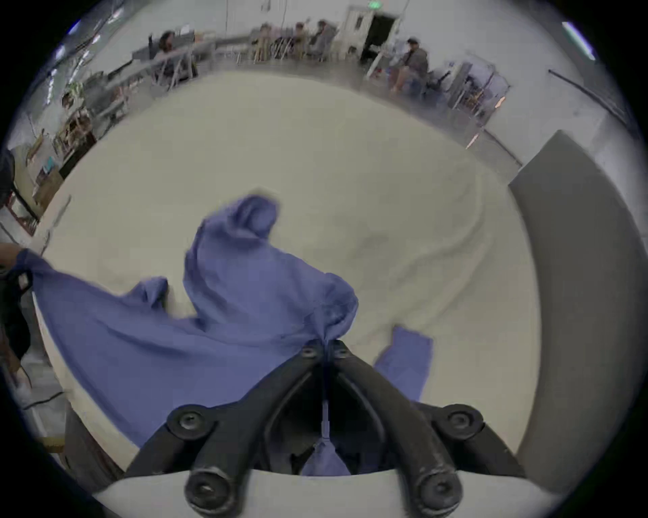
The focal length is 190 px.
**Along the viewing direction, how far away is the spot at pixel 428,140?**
0.578 m

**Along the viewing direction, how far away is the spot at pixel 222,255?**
0.236 m

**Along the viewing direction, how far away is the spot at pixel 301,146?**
0.395 m

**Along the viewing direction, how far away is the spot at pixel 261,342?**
0.215 m

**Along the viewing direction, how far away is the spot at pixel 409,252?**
0.322 m

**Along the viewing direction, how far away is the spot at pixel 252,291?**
0.228 m

